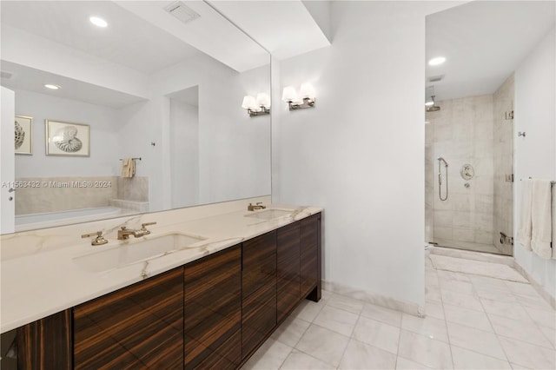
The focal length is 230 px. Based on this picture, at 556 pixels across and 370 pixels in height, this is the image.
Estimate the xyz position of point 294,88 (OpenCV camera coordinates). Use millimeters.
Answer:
(169, -1017, 2465)

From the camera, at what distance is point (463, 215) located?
4.04m

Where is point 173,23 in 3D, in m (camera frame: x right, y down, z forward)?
(-0.71, -1.09, 1.59)

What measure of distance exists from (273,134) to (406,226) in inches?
60.5

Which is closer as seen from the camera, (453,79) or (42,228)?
(42,228)

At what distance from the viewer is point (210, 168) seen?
6.16 feet

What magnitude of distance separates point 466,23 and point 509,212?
264cm

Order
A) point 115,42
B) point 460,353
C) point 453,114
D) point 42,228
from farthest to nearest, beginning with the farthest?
point 453,114, point 460,353, point 115,42, point 42,228

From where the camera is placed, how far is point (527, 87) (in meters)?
2.59

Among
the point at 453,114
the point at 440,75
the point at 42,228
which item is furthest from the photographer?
the point at 453,114

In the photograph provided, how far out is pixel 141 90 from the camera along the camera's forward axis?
1375 mm

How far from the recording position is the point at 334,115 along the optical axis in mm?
2275

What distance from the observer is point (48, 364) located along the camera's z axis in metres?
0.61

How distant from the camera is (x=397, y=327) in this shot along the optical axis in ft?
5.90

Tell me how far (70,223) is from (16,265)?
29 cm

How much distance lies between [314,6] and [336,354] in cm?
262

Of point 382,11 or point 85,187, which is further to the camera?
point 382,11

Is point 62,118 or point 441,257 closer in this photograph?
point 62,118

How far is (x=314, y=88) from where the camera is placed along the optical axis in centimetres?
237

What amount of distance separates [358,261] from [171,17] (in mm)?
2434

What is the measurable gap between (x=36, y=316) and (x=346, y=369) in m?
1.51

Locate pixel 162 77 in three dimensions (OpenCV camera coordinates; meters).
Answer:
(-0.72, -0.67, 1.48)

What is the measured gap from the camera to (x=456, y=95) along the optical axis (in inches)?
153
